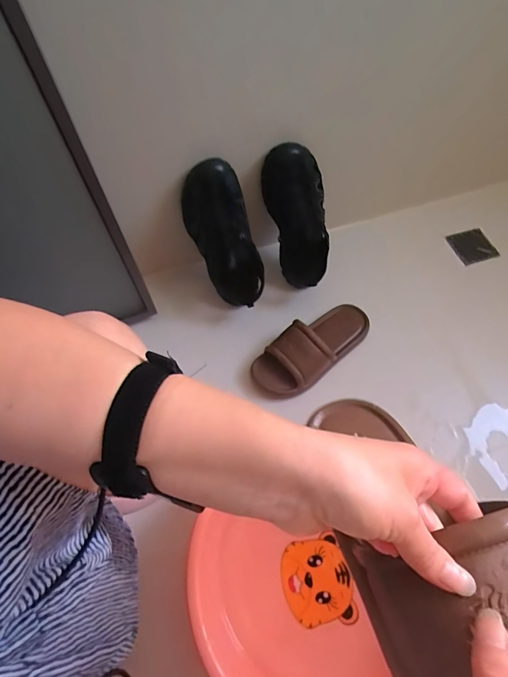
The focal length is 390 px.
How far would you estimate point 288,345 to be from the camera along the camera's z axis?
75.8 centimetres

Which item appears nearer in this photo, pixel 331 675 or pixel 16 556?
pixel 16 556

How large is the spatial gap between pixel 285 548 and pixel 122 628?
0.854 ft

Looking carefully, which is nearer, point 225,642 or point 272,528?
point 225,642

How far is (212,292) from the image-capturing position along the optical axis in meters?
0.99

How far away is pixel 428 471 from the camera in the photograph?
23.1 centimetres

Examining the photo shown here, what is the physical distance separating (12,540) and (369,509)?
258 millimetres

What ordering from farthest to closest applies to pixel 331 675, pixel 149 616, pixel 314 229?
pixel 314 229
pixel 149 616
pixel 331 675

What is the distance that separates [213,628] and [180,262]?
0.70m

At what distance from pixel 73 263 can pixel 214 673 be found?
32.65 inches

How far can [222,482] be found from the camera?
20.8 cm

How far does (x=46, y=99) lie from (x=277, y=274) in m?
0.58

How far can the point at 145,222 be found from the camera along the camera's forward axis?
0.84 metres

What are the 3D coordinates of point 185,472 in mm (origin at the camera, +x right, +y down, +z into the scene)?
(-37, 72, 211)

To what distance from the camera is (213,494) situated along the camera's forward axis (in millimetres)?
212

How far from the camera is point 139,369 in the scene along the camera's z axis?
230mm

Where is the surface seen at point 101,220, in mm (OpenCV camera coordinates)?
(-315, -244, 812)

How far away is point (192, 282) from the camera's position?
3.194ft

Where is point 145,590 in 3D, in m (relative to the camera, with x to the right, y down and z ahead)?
(-0.181, 0.421, 0.655)

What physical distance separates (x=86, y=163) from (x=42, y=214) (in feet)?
0.78

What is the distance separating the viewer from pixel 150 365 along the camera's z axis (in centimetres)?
23.2

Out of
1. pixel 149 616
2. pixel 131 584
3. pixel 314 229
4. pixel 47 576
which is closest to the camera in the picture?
pixel 47 576
